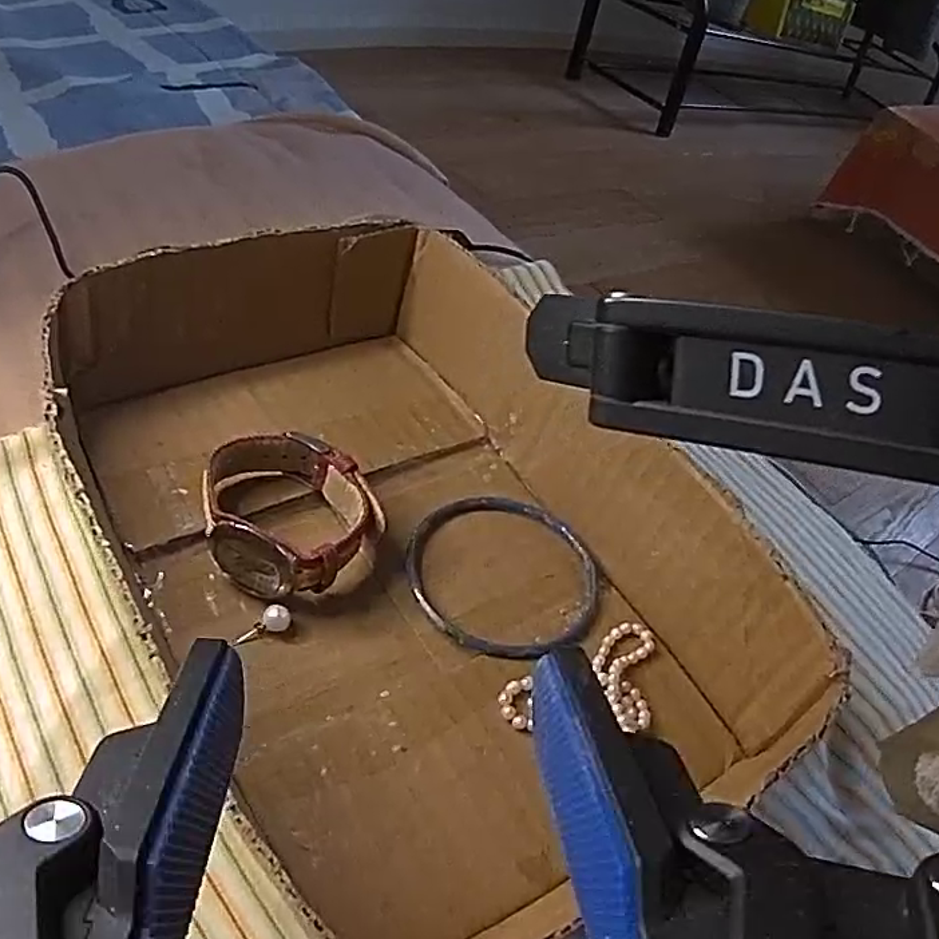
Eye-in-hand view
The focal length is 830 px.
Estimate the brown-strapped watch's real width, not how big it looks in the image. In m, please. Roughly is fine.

A grasp on the brown-strapped watch requires a jaw opening of about 0.06 m.

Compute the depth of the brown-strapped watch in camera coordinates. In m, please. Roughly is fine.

Relative to the camera, the brown-strapped watch sits at a depth of 0.26 m.

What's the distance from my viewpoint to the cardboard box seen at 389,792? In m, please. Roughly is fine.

Measured from the camera, the cardboard box seen at 389,792 is 0.23 m away.

